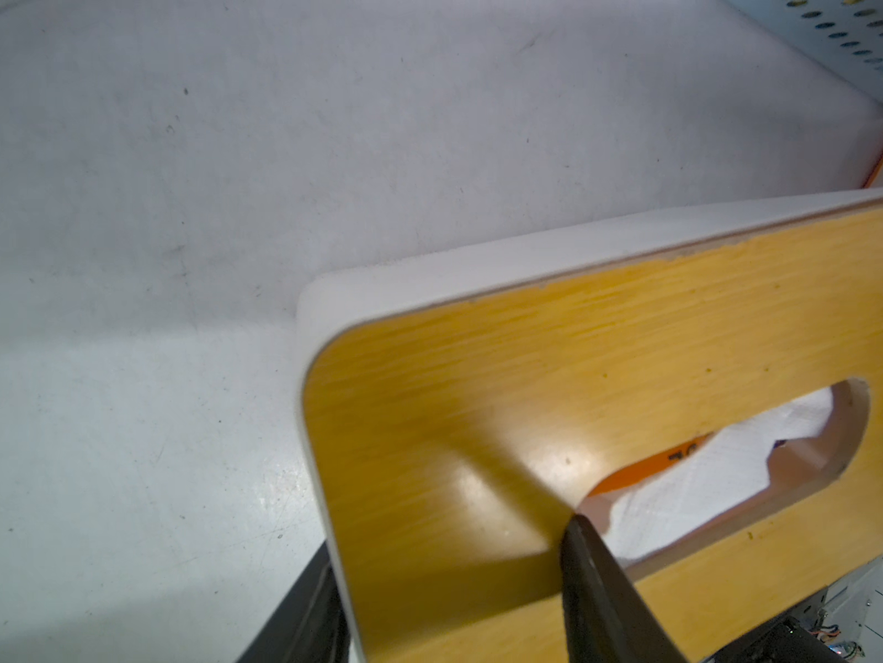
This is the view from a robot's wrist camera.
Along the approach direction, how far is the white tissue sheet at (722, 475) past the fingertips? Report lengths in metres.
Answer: approx. 0.014 m
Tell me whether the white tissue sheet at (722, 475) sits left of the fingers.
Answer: no
